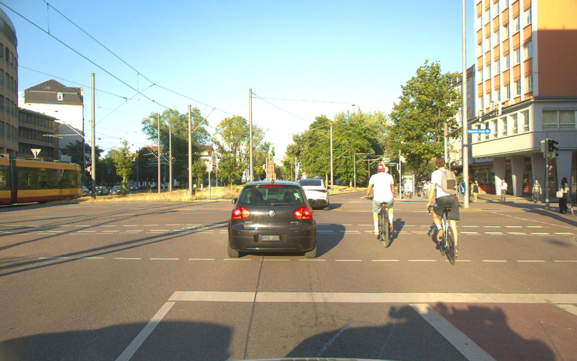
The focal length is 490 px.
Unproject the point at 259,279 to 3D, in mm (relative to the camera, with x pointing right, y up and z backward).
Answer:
(-527, -1523, -7598)

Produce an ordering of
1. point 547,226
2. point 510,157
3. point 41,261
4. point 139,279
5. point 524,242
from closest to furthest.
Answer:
point 139,279
point 41,261
point 524,242
point 547,226
point 510,157

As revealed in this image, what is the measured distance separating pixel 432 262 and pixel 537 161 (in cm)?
4215

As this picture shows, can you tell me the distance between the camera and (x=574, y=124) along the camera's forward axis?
136 ft

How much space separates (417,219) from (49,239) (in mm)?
12057

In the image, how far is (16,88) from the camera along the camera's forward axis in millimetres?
77888

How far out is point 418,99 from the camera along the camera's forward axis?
5444 cm

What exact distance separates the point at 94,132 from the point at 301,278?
137 feet

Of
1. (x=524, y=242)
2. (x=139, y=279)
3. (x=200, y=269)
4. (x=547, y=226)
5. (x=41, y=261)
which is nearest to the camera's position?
(x=139, y=279)

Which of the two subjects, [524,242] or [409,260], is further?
[524,242]

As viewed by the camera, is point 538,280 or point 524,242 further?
point 524,242

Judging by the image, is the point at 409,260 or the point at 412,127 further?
the point at 412,127

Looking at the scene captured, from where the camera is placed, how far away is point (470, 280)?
7.52m

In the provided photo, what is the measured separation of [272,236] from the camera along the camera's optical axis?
880 centimetres

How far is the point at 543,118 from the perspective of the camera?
41.7 metres

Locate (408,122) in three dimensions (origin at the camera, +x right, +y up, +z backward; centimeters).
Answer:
(1250, 571, -5268)

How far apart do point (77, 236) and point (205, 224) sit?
402cm

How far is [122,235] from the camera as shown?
42.6 ft

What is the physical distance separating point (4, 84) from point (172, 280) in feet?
248

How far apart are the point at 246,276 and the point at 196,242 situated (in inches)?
158

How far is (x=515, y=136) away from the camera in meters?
44.4

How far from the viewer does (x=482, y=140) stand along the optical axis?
5171 centimetres

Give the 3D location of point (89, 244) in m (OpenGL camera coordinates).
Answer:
(-4.70, -1.47, -11.21)
